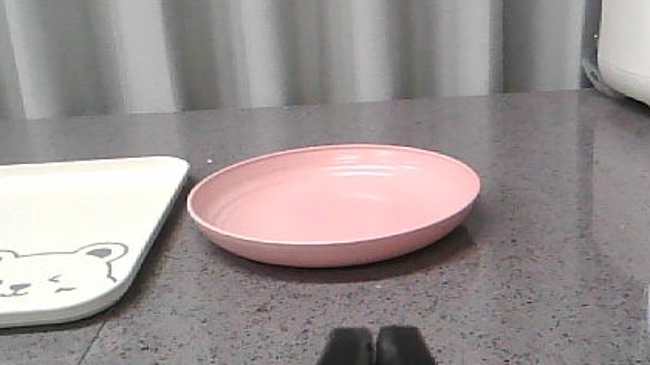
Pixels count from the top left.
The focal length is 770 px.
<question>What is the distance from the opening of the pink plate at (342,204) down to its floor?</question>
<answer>2.2 centimetres</answer>
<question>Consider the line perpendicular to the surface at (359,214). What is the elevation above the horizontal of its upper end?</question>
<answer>89°</answer>
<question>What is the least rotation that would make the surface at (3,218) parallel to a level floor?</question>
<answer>2°</answer>
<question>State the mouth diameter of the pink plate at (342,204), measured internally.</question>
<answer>18.4 centimetres</answer>
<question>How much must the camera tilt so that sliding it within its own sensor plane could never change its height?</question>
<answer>71°</answer>
